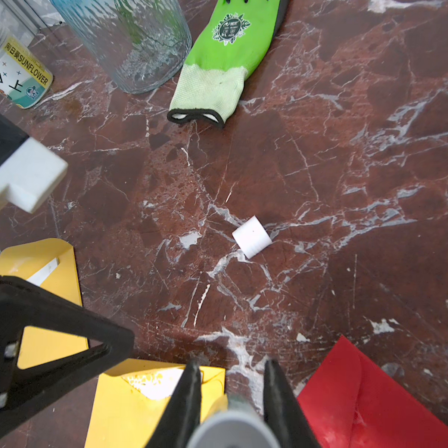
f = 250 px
Prompt: If this photo were mirrored by mistake, on which side of the small white plastic cap located at (251, 237) would the red paper envelope located at (365, 403) appear, left or right?
Response: left

Prompt: In pixel coordinates where y counts downward from the top row, which of the small white plastic cap located at (251, 237) or the yellow paper envelope located at (132, 407) has the smaller y value?
Response: the small white plastic cap

Prompt: If a line-scan sensor read this frame column by column starting from the right edge, which would it capture first, the red paper envelope located at (365, 403) or the yellow paper envelope located at (132, 407)?
Response: the red paper envelope

Prompt: If the gripper were lined up over the small white plastic cap located at (251, 237) but meant to reach the yellow paper envelope located at (132, 407), which way should it shift in the image, right or left?
Response: left

Prompt: Using screen coordinates where y increases downward, is the dy needed to move a cursor from the small white plastic cap located at (251, 237) to the red paper envelope located at (365, 403) negative or positive?
Response: positive

